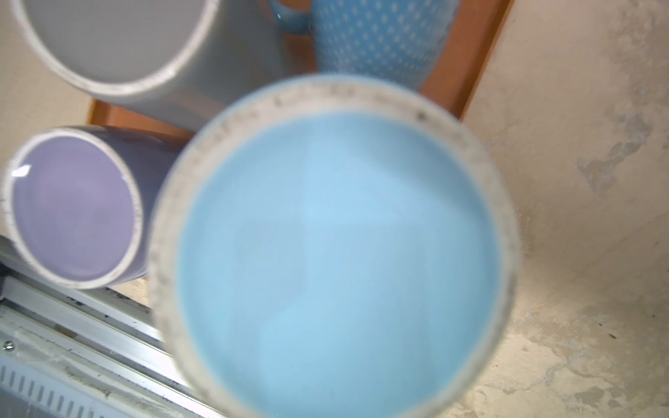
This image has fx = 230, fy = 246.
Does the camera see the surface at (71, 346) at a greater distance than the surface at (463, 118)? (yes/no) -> Yes
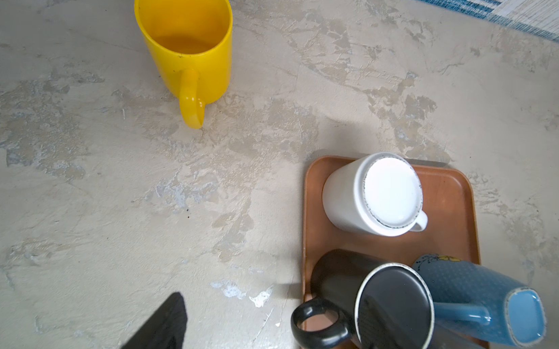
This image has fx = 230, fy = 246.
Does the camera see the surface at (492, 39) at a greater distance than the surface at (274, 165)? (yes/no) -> Yes
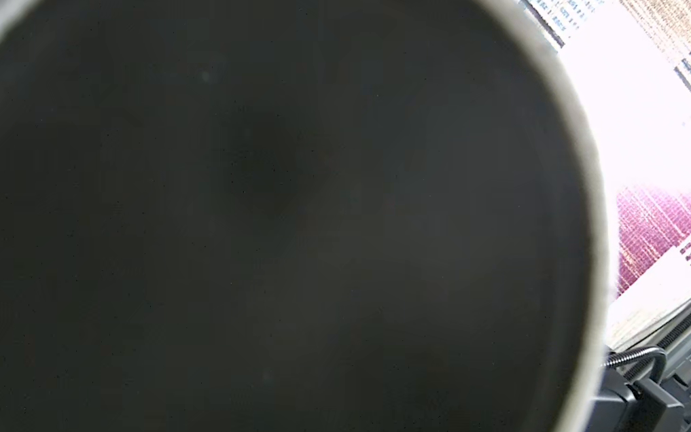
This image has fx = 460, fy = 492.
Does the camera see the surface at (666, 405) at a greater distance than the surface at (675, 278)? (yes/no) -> No
